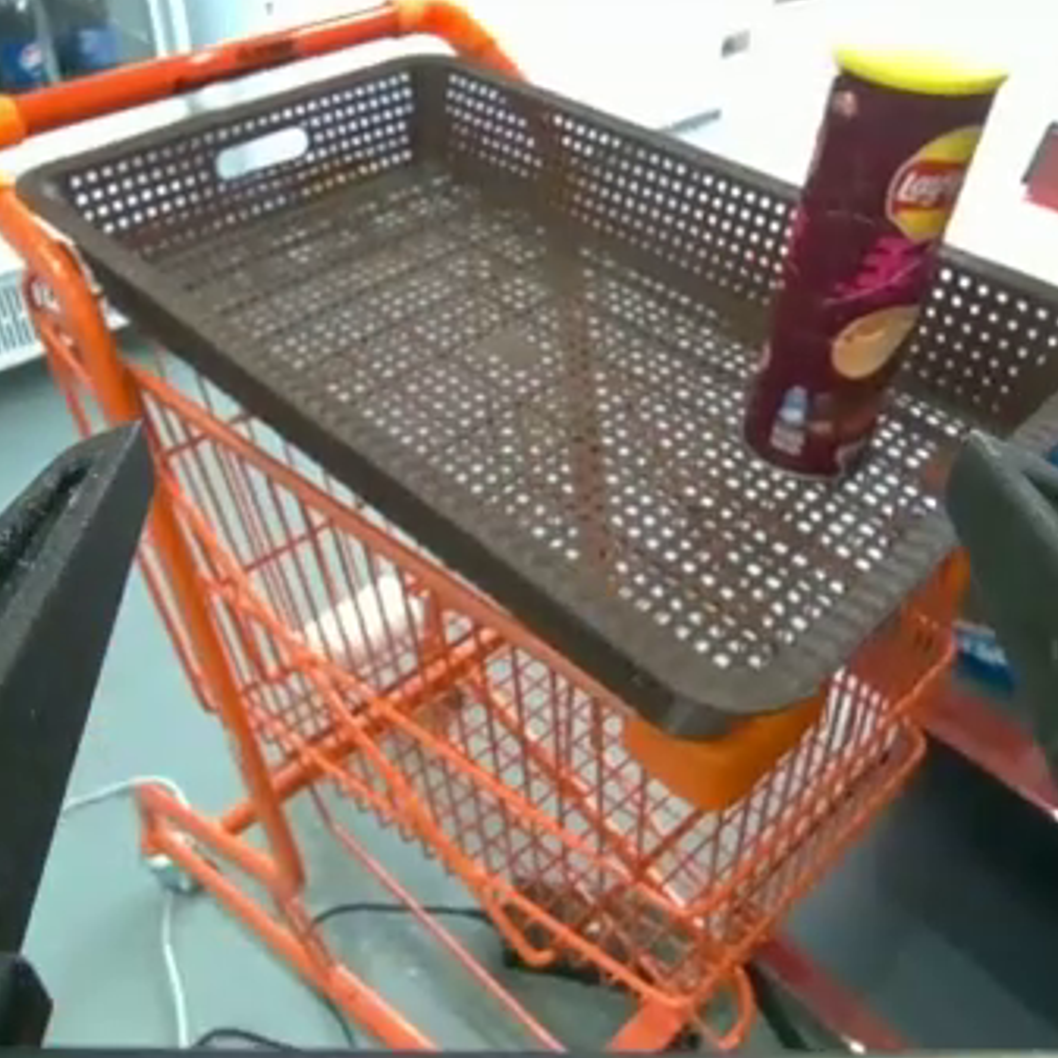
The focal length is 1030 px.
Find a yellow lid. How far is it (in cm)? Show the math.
Location: (918, 70)
Edge pixels: (835, 59), (999, 82)
Span in pixels = sqrt((999 - 835)^2 + (82 - 59)^2) = 166 px
Physical span: about 6.3 cm
Distance from the camera = focal length * physical span / span in pixels = 1030 * 6.3 / 166 = 39.1 cm
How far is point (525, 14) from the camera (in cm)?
216.2
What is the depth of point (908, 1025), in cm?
96.2
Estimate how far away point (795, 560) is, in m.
0.50
